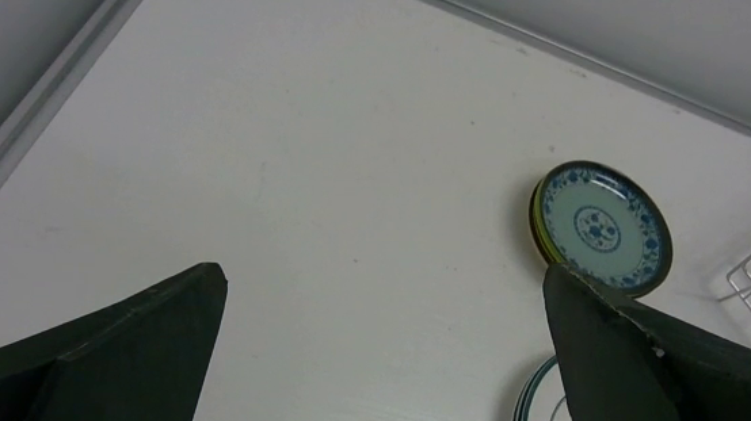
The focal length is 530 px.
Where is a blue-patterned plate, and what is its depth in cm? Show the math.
Pixel: (598, 222)
Edge pixels: (537, 191), (672, 258)
Apparent size = √((672 - 537)² + (258 - 191)²) = 151 px
Real size ≈ 15.2 cm
Depth = focal length × real size / apparent size = 530 × 15.2 / 151 = 53.4 cm
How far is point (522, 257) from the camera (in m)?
0.515
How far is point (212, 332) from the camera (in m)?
0.141
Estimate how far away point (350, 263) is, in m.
0.459
